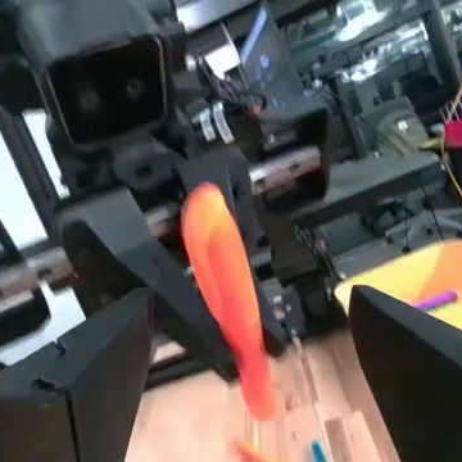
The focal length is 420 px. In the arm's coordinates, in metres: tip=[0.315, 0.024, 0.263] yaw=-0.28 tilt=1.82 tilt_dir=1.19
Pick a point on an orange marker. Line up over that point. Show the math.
Orange marker: pixel (213, 243)
Spot straight below the gripper: below the image
Gap right in the image ≈ -0.005 m
Gap up in the image ≈ 0.010 m
Image right, in the arm's axes = (cos(yaw), sin(yaw)) = (cos(-0.28), sin(-0.28)) = (0.961, -0.276)
Image up, in the arm's axes = (-sin(yaw), cos(yaw)) = (0.276, 0.961)
Move = gap right × image right + gap up × image up = -0.005 × (0.961, -0.276) + 0.010 × (0.276, 0.961) = (-0.002, 0.011) m
Goal = tip + move = (0.315, 0.024) + (-0.002, 0.011) = (0.313, 0.035) m
Distance to move = √((-0.002)² + 0.011²) = 0.011 m
Already lined up (within 0.02 m)? 0.011 < 0.02, so yes
